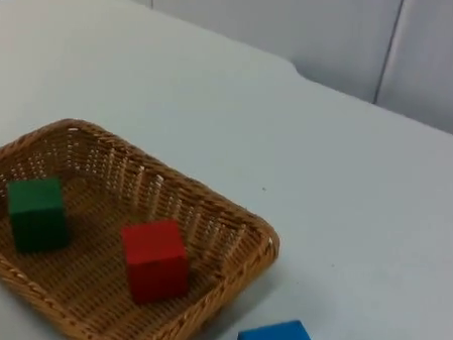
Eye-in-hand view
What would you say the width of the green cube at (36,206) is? ~4.8 cm.
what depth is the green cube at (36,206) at ~55.5 cm.
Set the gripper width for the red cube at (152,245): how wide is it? ~4.9 cm.
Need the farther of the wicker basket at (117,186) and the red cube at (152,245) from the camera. The wicker basket.
